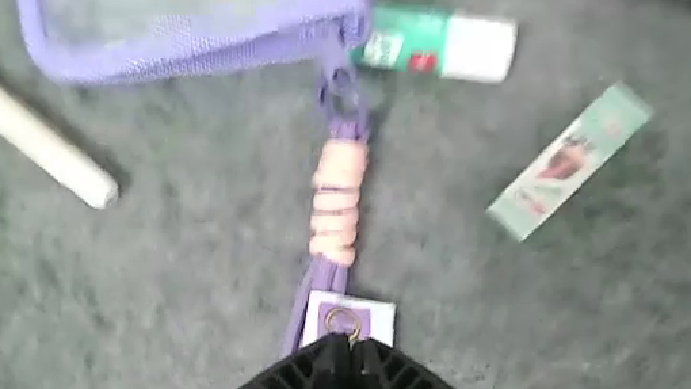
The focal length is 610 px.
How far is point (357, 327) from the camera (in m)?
0.209
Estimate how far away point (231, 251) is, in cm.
21.5
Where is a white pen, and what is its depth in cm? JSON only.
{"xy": [35, 133], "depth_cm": 21.0}
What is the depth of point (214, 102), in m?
0.217
